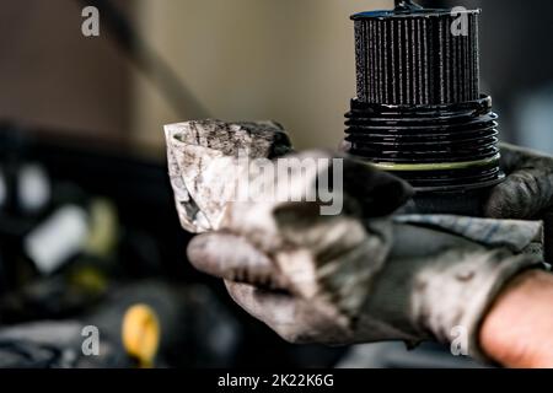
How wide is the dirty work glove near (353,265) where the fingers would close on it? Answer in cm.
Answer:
8.8 cm
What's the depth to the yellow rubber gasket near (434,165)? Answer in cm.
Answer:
81.8 cm
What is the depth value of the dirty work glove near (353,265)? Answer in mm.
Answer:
745 mm
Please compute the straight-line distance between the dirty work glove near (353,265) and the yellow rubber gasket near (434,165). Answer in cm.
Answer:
10.1 cm
